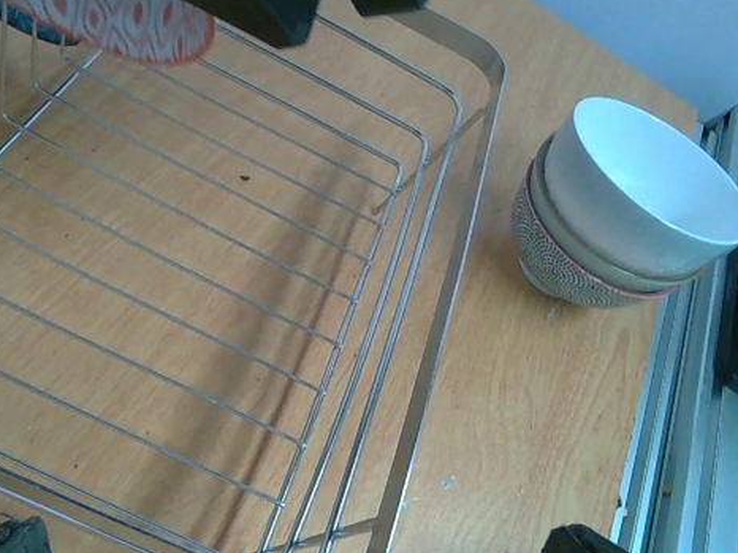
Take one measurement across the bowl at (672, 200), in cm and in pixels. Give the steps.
Physical size ≈ 10.8 cm
Opposite edges: (567, 119), (708, 260)
Apparent size = √((708 − 567)² + (260 − 119)²) = 199 px
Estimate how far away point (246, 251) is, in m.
0.36
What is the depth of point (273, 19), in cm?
13.0
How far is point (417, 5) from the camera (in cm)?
12.2
